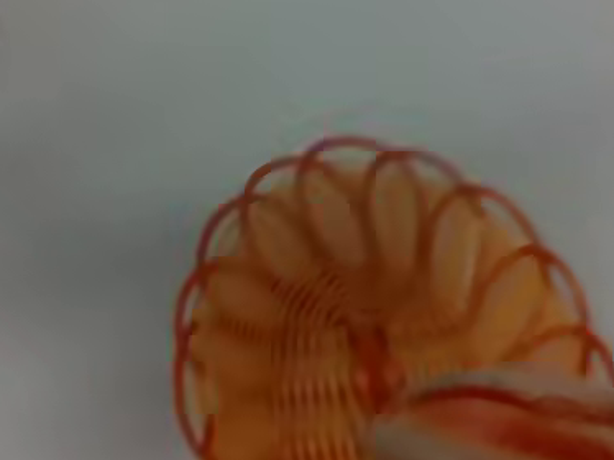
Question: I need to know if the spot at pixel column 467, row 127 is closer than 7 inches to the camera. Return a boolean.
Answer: false

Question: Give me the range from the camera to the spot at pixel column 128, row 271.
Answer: 15.3 inches

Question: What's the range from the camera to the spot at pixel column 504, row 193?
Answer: 15.7 inches

